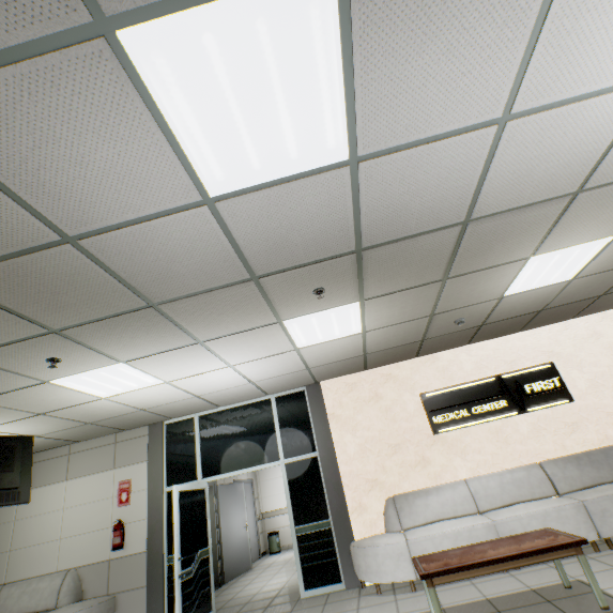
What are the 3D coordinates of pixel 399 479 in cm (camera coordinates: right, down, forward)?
(160, 297, 573)

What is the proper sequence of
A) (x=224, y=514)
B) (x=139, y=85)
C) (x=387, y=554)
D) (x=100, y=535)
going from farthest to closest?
(x=224, y=514) > (x=100, y=535) > (x=387, y=554) > (x=139, y=85)

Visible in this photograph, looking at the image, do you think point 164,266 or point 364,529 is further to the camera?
point 364,529

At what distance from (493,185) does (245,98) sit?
205cm

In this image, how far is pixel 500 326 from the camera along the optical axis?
594cm

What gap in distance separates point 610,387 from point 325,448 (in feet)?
16.7

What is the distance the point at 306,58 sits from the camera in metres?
1.70

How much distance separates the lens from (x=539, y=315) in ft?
19.0

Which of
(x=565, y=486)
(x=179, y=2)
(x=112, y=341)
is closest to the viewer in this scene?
(x=179, y=2)

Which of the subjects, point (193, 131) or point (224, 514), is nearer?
point (193, 131)

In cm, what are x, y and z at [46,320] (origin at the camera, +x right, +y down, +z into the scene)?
(-236, 13, 317)

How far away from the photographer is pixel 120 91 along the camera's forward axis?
168cm

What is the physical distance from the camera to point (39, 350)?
360 centimetres

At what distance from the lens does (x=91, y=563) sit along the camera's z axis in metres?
6.04

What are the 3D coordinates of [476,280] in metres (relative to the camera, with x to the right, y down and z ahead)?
(2.10, -0.31, 4.17)

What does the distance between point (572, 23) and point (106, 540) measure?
875 centimetres

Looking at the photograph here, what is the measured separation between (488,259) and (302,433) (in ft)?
14.7

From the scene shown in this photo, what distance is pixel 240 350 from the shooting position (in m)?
4.61

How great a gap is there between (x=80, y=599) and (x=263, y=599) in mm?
3074

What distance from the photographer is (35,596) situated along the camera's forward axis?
18.7 ft

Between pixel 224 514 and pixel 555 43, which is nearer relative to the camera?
pixel 555 43

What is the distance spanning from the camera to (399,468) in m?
5.81

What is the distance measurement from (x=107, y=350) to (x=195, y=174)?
2660 mm
